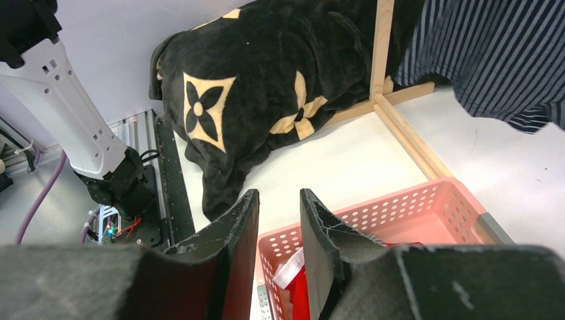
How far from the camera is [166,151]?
26.40 inches

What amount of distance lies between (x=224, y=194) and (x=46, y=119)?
271mm

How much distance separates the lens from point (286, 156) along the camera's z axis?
1.903 ft

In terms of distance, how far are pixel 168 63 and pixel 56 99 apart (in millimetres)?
295

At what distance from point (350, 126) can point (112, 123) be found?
23.80 inches

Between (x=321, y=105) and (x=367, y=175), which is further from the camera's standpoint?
(x=321, y=105)

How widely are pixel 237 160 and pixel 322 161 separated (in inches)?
6.42

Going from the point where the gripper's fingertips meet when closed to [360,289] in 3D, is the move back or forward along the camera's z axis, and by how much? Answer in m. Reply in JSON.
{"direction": "back", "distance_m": 0.103}

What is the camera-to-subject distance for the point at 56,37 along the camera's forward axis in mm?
296

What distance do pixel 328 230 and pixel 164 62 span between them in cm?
61.3

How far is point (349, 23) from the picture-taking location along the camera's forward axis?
1.723ft

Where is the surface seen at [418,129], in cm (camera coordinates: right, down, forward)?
(27.2, -6.2, 57.0)

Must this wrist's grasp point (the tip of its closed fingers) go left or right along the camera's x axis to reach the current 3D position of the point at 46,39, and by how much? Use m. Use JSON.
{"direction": "left", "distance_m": 0.236}

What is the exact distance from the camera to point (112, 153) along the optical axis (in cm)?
41.5

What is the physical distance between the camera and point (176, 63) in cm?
55.0

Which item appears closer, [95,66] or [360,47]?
[360,47]

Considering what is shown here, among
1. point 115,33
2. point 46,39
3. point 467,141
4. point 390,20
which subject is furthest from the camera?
point 115,33

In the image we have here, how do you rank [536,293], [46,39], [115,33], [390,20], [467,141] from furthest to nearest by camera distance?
[115,33] → [467,141] → [390,20] → [46,39] → [536,293]

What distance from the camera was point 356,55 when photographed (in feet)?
1.779

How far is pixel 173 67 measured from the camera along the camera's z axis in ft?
1.828

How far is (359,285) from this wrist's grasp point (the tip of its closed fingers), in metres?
0.104

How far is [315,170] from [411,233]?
19.6 centimetres

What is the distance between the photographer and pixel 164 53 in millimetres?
611

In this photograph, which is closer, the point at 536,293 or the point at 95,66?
the point at 536,293

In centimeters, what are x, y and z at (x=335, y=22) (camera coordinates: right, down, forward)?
(9.9, -25.2, 52.1)

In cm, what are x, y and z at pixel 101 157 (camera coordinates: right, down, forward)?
(-25.1, -0.6, 40.1)

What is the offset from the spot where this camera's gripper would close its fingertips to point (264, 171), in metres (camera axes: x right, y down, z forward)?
(-0.031, 0.004, 0.414)
